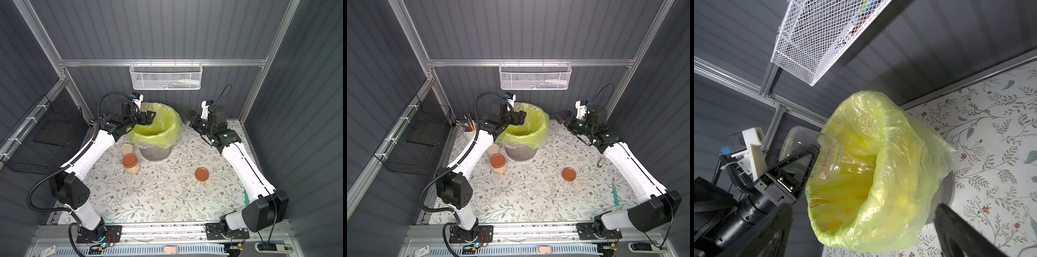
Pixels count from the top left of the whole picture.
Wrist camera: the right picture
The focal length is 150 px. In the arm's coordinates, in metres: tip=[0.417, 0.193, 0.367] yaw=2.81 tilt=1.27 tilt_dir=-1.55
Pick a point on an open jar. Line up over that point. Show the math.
Open jar: at (798, 142)
Spot straight below the gripper: (1002, 237)
Error right in the image ≈ -0.156 m
Error up in the image ≈ 0.115 m
Image right, in the arm's axes = (cos(yaw), sin(yaw)) = (cos(2.81), sin(2.81)) = (-0.946, 0.326)
Image up, in the arm's axes = (-sin(yaw), cos(yaw)) = (-0.326, -0.946)
Move = error right · image right + error up · image up = -0.156 · (-0.946, 0.326) + 0.115 · (-0.326, -0.946) = (0.110, -0.160) m
New position = tip + move = (0.417, 0.193) + (0.110, -0.160) = (0.527, 0.033) m
Length of the move = √(0.110² + (-0.160)²) = 0.194 m
Already lined up (within 0.02 m)? 0.194 ≥ 0.02, so no
